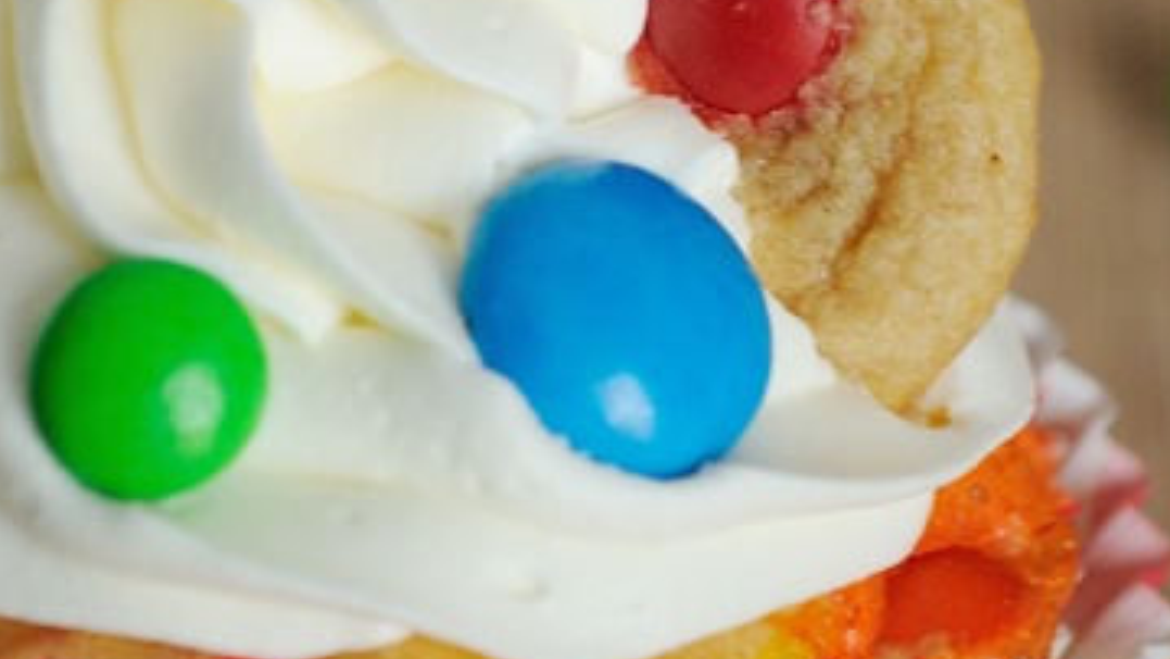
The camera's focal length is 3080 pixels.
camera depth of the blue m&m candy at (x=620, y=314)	12.0 centimeters
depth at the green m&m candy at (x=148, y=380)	11.8 centimeters
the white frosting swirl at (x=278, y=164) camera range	12.4 centimeters
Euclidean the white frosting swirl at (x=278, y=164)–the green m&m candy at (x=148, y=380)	1.1 centimeters
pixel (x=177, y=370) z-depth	11.8 centimeters
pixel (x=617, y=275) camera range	12.0 centimeters
